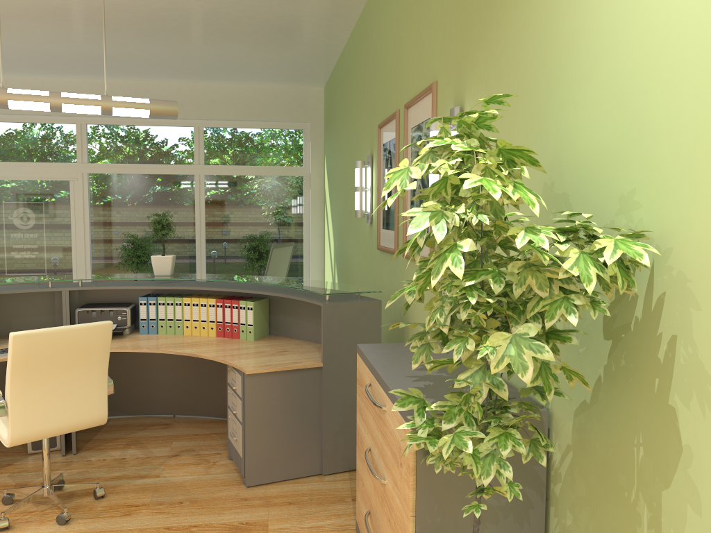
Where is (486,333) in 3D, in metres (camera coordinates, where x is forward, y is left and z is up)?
(1.49, -0.32, -0.16)

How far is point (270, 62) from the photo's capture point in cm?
764

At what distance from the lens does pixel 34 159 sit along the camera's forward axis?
8777 millimetres

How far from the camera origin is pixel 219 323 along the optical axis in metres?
4.51

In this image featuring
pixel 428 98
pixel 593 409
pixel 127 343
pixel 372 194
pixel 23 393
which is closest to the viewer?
pixel 593 409

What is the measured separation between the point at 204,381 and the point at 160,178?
5032 millimetres

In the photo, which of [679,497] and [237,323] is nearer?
[679,497]

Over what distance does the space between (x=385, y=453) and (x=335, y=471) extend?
1583mm

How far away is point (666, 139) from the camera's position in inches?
57.0

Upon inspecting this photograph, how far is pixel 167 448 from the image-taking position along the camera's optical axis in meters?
4.25

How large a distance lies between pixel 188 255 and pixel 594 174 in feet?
26.6

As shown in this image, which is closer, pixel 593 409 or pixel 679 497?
pixel 679 497

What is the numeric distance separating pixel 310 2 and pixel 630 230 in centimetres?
464

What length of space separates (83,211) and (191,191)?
1.56 meters

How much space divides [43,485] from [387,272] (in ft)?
8.58

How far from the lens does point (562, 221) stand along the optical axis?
150 cm

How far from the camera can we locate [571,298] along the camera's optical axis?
4.65ft

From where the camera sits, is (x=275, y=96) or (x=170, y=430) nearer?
(x=170, y=430)

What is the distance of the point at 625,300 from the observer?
5.29 feet

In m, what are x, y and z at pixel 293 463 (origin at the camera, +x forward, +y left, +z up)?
(3.74, 0.38, -1.19)

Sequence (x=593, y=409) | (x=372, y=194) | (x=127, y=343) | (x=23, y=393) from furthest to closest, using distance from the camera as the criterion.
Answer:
(x=372, y=194) > (x=127, y=343) > (x=23, y=393) > (x=593, y=409)

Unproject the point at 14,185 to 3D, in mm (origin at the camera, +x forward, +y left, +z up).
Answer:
(8764, 4857, 1151)

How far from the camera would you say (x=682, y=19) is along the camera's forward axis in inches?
54.7
